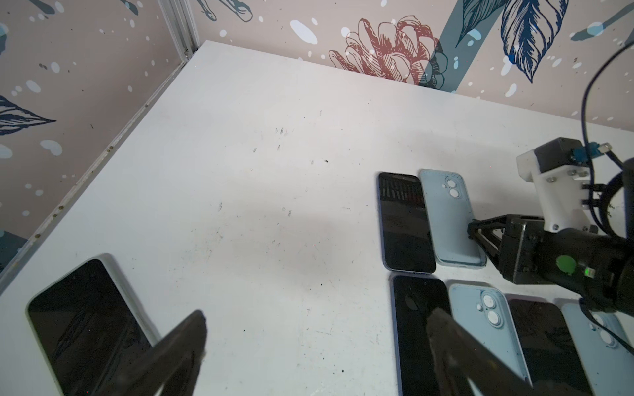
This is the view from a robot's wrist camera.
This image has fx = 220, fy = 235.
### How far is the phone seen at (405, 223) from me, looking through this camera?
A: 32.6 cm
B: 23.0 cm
A

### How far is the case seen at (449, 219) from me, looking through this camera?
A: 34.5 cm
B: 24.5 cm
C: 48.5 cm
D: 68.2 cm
A

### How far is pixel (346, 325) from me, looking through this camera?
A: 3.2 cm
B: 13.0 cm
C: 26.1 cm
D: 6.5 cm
C

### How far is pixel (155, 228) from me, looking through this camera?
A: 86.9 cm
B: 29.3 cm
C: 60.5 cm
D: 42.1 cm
B

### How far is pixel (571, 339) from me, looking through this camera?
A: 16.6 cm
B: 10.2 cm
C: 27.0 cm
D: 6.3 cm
C

